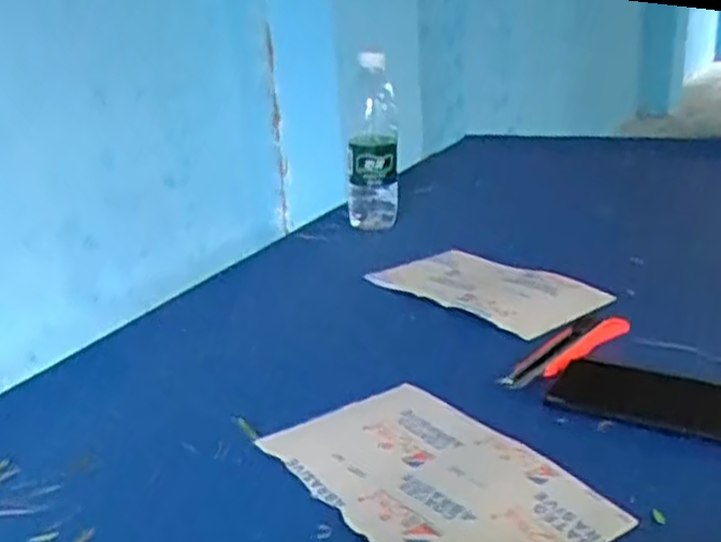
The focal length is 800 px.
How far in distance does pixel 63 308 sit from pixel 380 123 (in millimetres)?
983

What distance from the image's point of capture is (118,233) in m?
1.923

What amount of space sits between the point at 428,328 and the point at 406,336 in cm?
2.4

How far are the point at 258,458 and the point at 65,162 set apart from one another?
4.765 feet

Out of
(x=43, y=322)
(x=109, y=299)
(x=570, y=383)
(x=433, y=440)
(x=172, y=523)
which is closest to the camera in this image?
(x=172, y=523)

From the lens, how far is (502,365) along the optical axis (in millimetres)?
752

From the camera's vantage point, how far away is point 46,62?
179.9 centimetres

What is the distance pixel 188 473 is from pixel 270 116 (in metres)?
1.841

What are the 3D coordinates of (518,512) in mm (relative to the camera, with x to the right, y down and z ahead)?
(97, 147, 489)

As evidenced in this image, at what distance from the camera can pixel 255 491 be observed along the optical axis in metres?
0.527

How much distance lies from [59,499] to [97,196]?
1.442 metres

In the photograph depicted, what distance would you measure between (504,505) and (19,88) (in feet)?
5.443

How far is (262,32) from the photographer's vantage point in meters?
2.065

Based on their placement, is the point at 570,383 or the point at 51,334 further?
the point at 51,334

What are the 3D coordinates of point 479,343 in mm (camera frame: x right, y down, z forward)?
(116, 70, 776)

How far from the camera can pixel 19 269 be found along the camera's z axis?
1.660 metres

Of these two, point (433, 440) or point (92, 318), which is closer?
point (433, 440)

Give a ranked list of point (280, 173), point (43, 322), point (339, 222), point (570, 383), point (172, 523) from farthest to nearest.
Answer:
1. point (280, 173)
2. point (43, 322)
3. point (339, 222)
4. point (570, 383)
5. point (172, 523)

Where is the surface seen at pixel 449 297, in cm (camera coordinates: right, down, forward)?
(9.4, 2.8, 84.0)

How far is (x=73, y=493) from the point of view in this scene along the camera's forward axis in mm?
544

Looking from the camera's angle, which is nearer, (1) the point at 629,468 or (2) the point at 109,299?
(1) the point at 629,468

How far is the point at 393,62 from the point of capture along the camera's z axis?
8.350 ft

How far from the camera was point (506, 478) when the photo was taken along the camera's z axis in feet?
1.706
